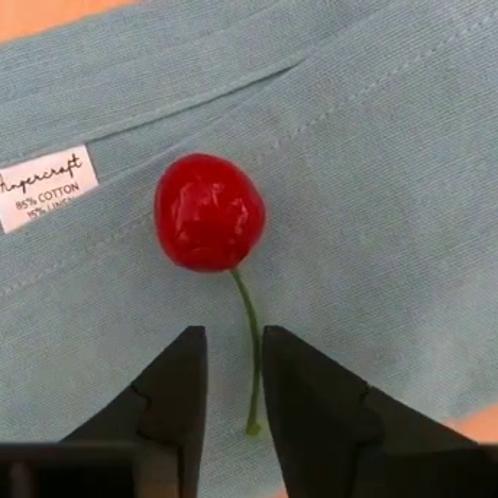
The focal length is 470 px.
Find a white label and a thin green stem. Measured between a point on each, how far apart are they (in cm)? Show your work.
White label: pixel (44, 186), depth: about 11.3 cm
Thin green stem: pixel (252, 322), depth: about 11.5 cm
Gap across the image: about 6.0 cm
Depth gap = 11.5 - 11.3 = 0.2 cm
Total distance = sqrt(gap across the image^2 + depth gap^2) = sqrt(6.0^2 + 0.2^2) = 6.0 cm
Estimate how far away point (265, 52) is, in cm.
11.2
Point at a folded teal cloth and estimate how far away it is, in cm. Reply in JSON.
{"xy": [432, 190], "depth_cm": 11.0}
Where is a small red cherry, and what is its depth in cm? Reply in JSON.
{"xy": [207, 212], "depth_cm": 9.8}
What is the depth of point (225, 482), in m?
0.117
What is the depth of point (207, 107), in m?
0.113
